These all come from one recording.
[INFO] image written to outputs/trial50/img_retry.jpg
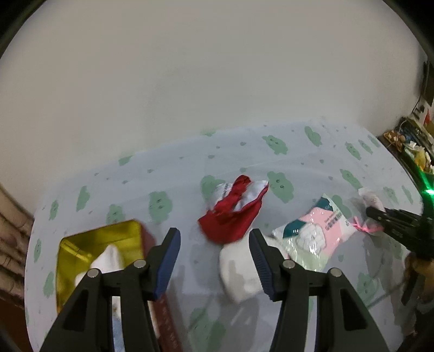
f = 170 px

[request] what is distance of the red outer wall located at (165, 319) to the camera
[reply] 14.0 cm
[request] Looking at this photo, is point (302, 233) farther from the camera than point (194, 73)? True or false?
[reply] False
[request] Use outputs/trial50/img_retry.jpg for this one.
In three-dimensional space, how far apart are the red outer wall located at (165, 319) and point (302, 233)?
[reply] 20.3 cm
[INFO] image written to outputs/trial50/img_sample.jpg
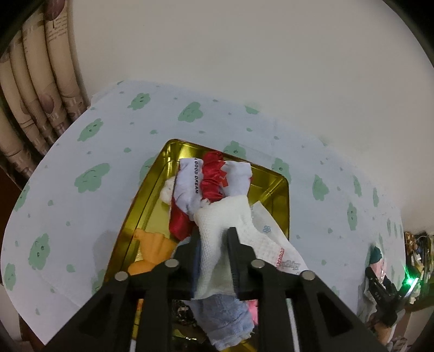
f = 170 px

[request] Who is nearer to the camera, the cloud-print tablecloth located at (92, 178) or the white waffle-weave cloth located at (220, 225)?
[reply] The white waffle-weave cloth
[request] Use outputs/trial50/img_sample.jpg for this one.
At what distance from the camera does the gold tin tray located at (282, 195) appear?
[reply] 22.0 cm
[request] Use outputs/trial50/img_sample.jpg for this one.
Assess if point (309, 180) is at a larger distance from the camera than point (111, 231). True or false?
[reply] True
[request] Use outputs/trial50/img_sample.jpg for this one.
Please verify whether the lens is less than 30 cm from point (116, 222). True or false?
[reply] True
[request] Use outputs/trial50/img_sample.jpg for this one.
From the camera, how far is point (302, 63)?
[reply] 23.5 cm
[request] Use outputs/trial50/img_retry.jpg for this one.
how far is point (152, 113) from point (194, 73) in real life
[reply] 12.1 cm
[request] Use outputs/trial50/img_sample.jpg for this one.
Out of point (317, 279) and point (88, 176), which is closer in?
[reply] Point (317, 279)
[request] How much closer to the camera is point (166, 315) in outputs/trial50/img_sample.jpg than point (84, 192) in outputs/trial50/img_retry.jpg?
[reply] 26.7 cm
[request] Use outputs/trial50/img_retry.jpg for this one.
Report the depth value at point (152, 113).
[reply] 31.4 cm
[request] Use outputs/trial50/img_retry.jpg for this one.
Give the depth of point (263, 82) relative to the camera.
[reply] 31.6 cm
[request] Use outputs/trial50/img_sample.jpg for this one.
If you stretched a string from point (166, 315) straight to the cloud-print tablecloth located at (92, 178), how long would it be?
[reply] 24.2 cm
